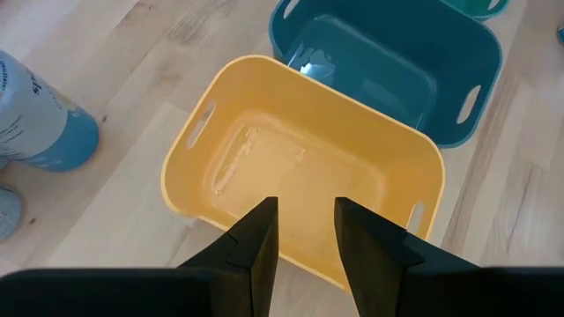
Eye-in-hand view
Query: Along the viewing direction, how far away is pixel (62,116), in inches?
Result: 8.6in
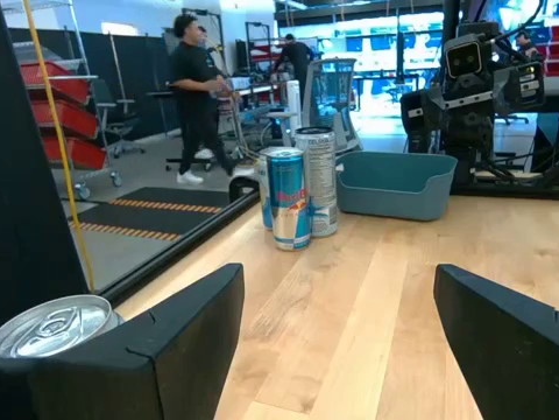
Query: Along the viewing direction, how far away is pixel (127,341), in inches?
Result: 2.5in
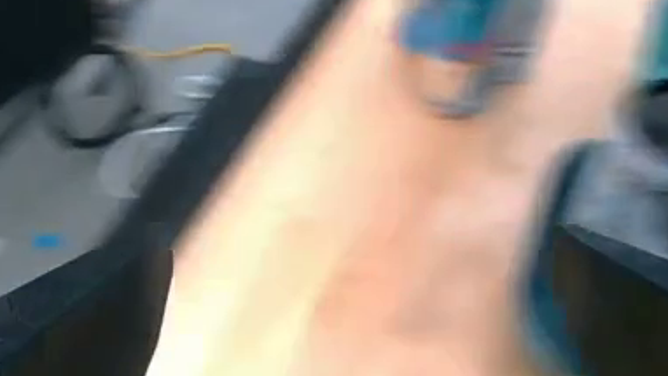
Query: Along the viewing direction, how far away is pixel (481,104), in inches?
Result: 18.2in
